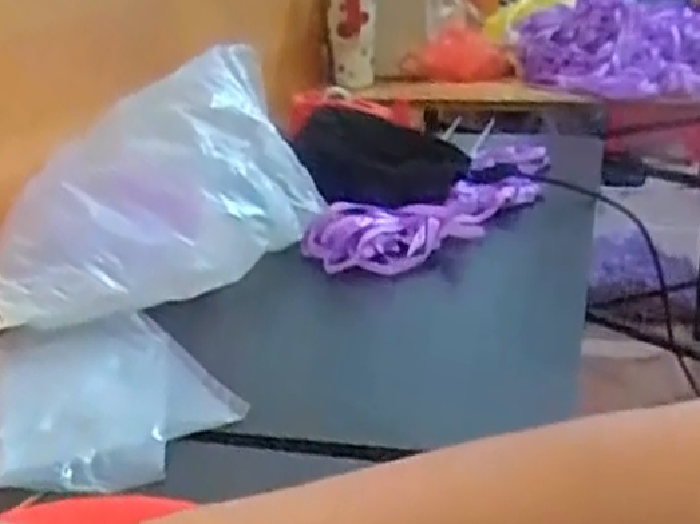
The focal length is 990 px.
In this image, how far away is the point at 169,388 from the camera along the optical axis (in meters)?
0.664

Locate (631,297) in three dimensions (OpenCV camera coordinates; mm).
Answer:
(618, 78, 2175)

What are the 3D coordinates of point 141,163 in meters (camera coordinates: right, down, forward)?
(-0.173, -0.081, 0.826)

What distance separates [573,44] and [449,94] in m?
0.245

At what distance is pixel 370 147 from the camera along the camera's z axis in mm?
1019

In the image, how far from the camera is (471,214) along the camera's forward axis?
971 mm

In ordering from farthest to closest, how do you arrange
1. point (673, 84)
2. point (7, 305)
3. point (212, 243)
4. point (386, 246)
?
point (673, 84) → point (386, 246) → point (212, 243) → point (7, 305)

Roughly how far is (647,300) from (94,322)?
172.8cm

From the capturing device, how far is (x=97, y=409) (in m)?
0.636

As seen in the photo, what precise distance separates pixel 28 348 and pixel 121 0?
0.545 metres

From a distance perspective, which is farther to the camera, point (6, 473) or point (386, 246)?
point (386, 246)

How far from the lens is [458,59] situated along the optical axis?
176.1 cm

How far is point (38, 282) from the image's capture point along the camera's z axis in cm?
70.9

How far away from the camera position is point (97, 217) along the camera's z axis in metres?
0.767

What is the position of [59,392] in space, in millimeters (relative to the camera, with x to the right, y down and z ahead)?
(-186, 83, 640)

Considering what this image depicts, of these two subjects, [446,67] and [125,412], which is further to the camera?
[446,67]

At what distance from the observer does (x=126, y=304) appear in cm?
75.1

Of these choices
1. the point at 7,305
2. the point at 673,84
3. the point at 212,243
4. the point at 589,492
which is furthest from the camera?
the point at 673,84

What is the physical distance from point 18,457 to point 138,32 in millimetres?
719

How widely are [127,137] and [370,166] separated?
11.49 inches

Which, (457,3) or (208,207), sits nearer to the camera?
(208,207)

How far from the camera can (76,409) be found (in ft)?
2.061

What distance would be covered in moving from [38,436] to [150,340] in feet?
0.454
